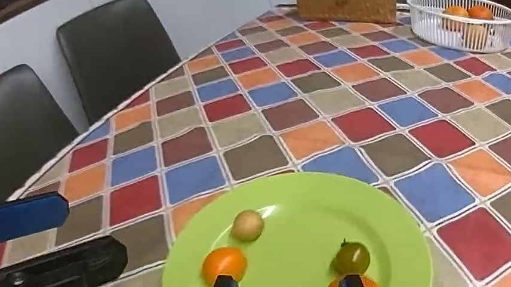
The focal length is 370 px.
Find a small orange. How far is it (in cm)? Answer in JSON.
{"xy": [227, 261], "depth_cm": 28.7}
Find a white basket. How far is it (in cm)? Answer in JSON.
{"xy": [433, 24], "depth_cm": 67.6}
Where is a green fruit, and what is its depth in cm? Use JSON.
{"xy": [353, 258], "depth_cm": 27.8}
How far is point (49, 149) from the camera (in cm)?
77.2
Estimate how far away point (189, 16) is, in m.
1.374
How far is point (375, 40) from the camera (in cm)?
72.7
